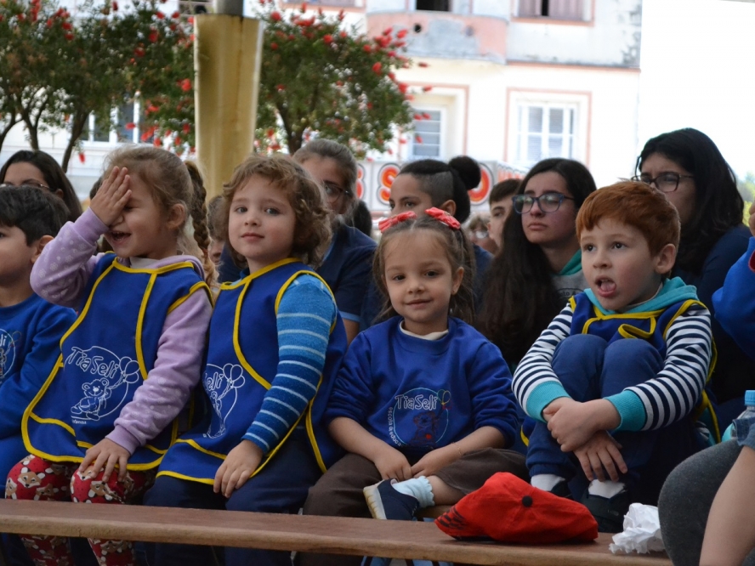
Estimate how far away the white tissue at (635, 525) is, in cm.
428.3
